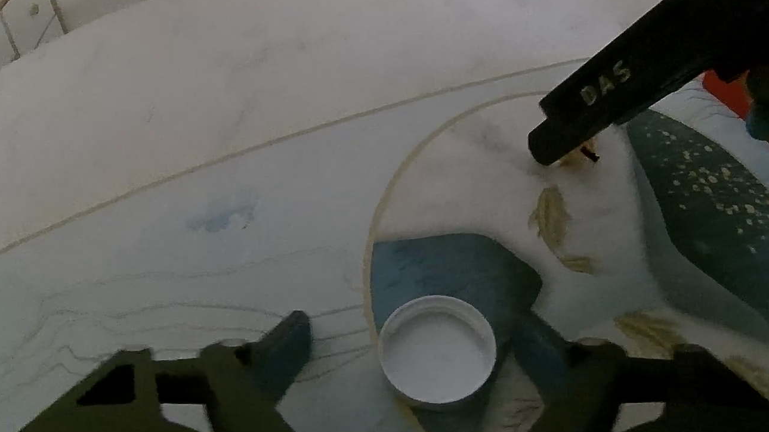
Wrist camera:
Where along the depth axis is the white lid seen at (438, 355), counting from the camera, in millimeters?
150
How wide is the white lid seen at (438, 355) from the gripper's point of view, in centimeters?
4.0
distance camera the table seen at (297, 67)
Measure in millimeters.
274
